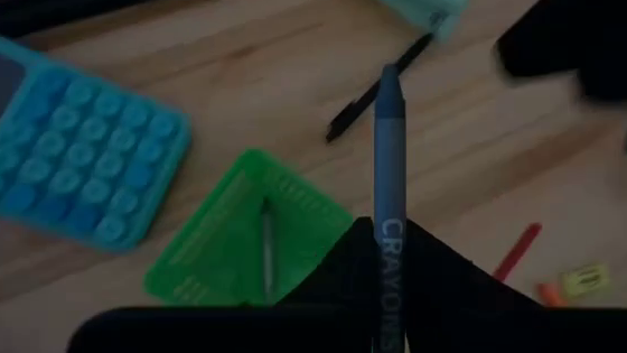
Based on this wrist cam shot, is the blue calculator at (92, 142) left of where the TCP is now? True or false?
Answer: True.
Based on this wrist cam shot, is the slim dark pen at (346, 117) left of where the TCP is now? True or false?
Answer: True.
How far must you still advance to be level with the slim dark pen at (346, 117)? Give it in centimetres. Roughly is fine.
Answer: 22cm.
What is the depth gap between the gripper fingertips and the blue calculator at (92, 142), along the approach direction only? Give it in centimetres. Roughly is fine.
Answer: 15cm.
